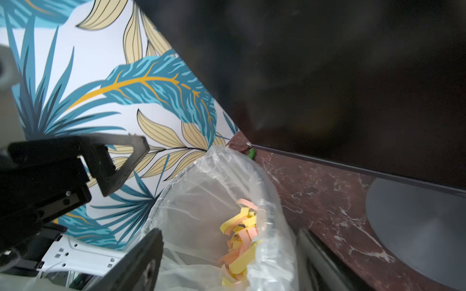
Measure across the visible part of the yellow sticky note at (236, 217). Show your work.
Physical size ≈ 9.1 cm
Edges: (221, 231), (248, 207)
Size in pixels = √((248 - 221)² + (231 - 207)²) = 36 px
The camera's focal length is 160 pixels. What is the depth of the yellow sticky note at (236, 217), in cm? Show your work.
Distance from the camera = focal length · physical size / size in pixels = 160 · 9.1 / 36 = 40.4 cm
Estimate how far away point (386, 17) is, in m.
0.100
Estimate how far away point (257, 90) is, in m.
0.218
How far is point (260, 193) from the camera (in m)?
0.203
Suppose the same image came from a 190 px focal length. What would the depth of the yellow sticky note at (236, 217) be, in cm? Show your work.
Distance from the camera = focal length · physical size / size in pixels = 190 · 9.1 / 36 = 48.0 cm
